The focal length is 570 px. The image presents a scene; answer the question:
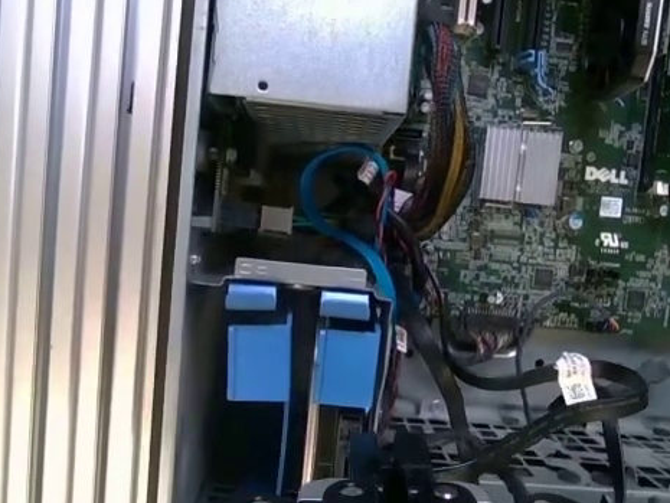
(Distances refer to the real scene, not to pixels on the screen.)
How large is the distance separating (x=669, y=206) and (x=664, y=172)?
0.032 metres

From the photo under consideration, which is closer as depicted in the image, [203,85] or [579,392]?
[203,85]

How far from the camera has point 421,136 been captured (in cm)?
31.6

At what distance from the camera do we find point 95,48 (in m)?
0.340

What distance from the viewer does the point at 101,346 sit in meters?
0.346

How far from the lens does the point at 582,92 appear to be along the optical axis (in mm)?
326

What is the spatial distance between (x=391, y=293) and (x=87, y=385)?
21.8cm

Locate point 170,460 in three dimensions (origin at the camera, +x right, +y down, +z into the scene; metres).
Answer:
(-0.053, 0.067, 0.180)

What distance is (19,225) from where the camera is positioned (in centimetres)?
34.1

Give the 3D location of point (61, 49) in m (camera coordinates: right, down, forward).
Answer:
(-0.160, -0.118, 0.338)

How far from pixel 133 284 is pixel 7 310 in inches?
3.03

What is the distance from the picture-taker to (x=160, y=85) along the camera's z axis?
0.343 meters

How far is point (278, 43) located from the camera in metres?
0.179

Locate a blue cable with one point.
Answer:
(309,190)

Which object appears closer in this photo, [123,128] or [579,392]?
[579,392]

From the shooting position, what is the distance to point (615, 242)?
0.331 m

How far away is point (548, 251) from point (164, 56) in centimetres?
25.3

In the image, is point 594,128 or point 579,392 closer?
point 579,392
